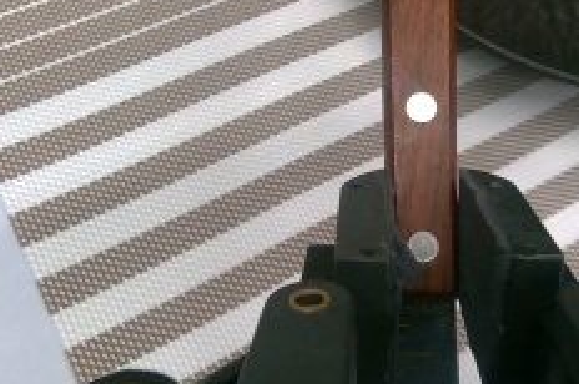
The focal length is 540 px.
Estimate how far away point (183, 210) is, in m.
0.168
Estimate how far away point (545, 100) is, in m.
0.195
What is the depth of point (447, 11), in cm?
9.9
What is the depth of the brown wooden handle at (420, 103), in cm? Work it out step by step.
True size ≈ 1.3 cm
Endpoints: (385, 103), (455, 103)
Apparent size = 455 - 385 = 70 px
Distance = focal length · true size / apparent size = 540 · 1.3 / 70 = 10.0 cm
